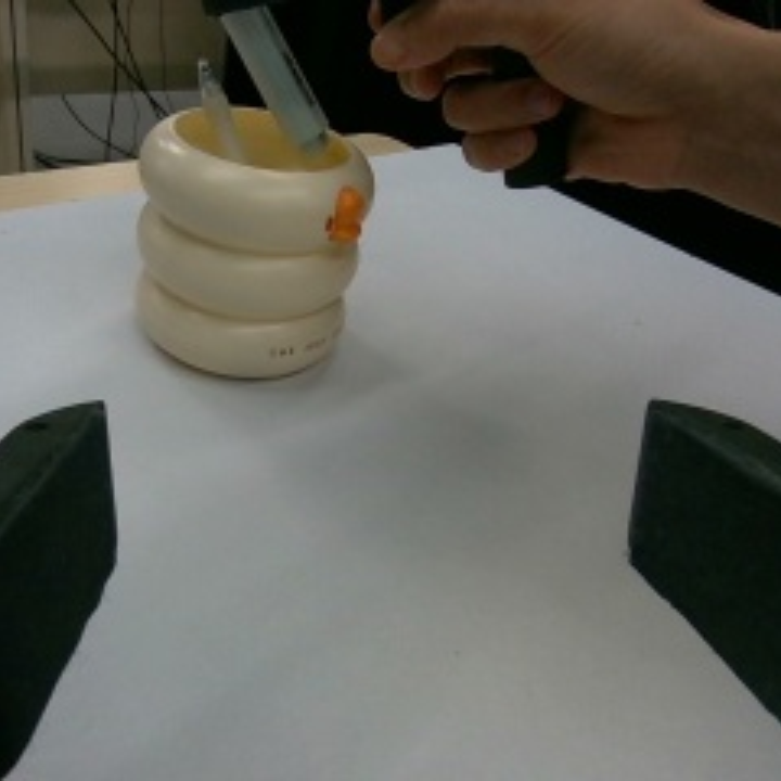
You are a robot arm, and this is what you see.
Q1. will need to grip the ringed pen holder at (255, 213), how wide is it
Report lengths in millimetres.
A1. 94 mm

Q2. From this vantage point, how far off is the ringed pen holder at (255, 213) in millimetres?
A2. 274 mm

